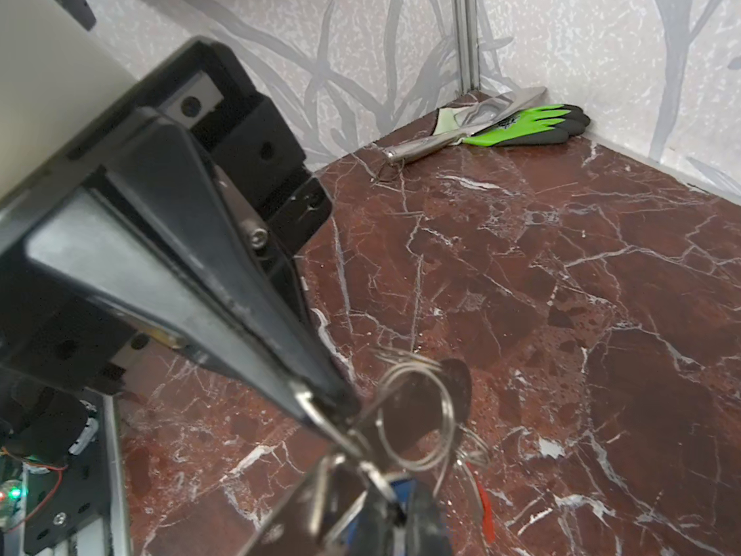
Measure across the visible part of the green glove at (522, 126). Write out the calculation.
True span ~ 15.8 cm
Endpoints: (485, 130), (590, 121)
Apparent span = sqrt((590 - 485)**2 + (130 - 121)**2) = 105 px
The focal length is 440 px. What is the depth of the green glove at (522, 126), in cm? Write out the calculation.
Depth = focal length * true span / apparent span = 440 * 15.8 / 105 = 66.2 cm
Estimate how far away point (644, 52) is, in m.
0.580
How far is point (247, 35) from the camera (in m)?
0.667
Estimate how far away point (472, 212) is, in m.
0.602
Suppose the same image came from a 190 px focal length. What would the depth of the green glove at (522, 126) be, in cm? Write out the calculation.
Depth = focal length * true span / apparent span = 190 * 15.8 / 105 = 28.6 cm
